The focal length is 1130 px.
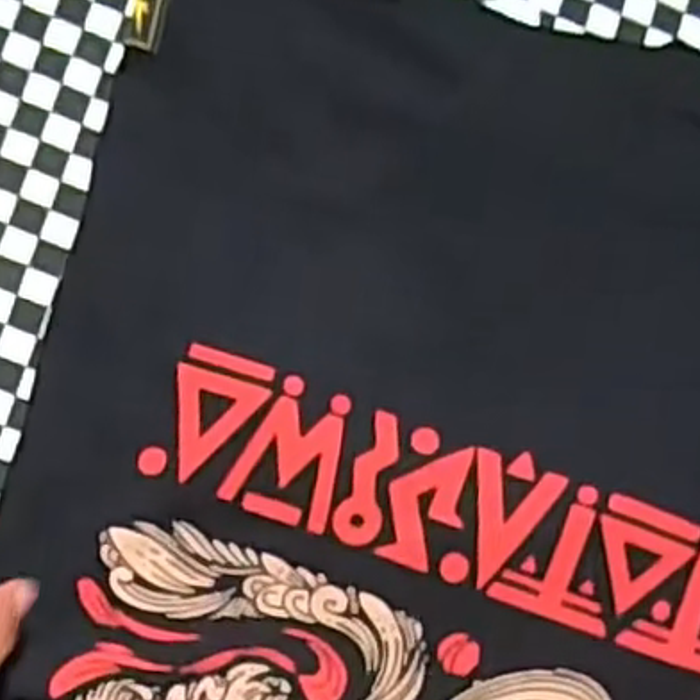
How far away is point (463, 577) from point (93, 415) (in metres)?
0.167

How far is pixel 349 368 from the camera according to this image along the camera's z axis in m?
0.482

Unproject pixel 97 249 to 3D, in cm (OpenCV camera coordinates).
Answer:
(-10.6, -4.0, 48.3)

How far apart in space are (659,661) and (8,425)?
29.1cm

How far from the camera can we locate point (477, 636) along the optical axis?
458mm

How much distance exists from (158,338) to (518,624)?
192 millimetres

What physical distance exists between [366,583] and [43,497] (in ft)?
0.448

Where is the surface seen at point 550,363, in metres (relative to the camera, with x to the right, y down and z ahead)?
(0.086, 0.007, 0.492)

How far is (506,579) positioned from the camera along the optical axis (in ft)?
1.514

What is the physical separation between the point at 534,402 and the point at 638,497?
6.0cm

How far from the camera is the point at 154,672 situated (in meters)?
0.433

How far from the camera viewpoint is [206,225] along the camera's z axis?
19.27 inches

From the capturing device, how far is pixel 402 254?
0.499 meters

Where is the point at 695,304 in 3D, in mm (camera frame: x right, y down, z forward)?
(151, -18, 507)

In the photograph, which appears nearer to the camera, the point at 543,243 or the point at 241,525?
the point at 241,525

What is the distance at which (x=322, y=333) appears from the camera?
19.11 inches

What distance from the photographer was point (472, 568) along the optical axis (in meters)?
0.462

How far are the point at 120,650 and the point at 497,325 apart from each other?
8.26 inches

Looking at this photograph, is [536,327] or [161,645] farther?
[536,327]

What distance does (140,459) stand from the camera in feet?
1.508

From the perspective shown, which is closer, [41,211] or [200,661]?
[200,661]
